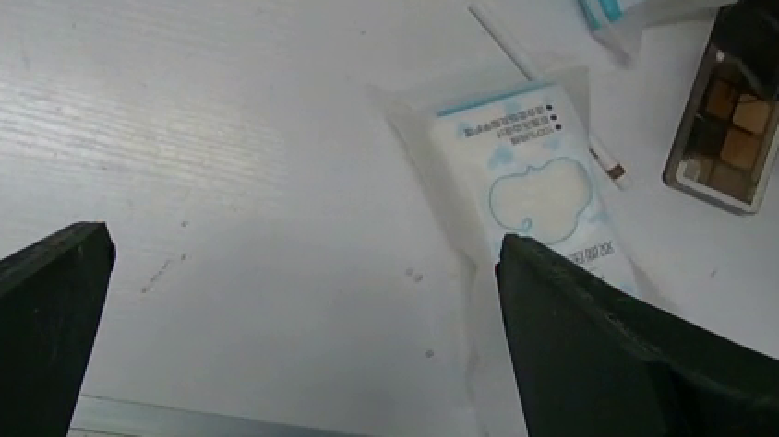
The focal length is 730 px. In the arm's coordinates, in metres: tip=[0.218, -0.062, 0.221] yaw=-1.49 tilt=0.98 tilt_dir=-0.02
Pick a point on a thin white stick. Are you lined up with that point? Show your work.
Thin white stick: at (482, 13)
Where the gripper would land if lowered vertically: (256, 239)
Offset right in the picture: about 0.116 m
Offset up in the picture: about 0.118 m
Picture right, in the arm's axes = (cos(yaw), sin(yaw)) = (cos(-1.49), sin(-1.49)) = (0.081, -0.997)
Picture up, in the arm's axes = (-sin(yaw), cos(yaw)) = (0.997, 0.081)
Move = offset right * picture right + offset up * picture up = 0.116 * (0.081, -0.997) + 0.118 * (0.997, 0.081) = (0.127, -0.106) m
Goal = tip + move = (0.218, -0.062) + (0.127, -0.106) = (0.345, -0.168) m
Distance to move = sqrt(0.127^2 + (-0.106)^2) = 0.165 m
Lined up (within 0.02 m)? 0.165 >= 0.02, so no
